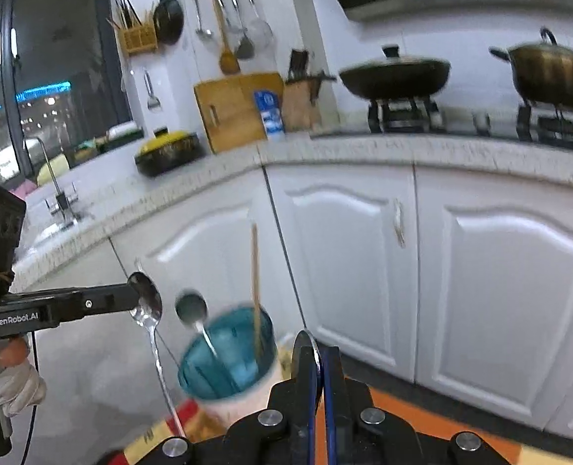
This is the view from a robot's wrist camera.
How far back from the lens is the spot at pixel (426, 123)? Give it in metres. 0.696 metres
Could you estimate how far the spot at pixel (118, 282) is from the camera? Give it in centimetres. 62.4 centimetres
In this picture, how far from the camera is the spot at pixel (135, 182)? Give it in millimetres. 1112 millimetres
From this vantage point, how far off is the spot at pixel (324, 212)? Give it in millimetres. 781 millimetres
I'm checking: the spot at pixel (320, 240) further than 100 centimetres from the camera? no
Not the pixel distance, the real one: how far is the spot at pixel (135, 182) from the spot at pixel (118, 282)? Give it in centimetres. 62.0 centimetres
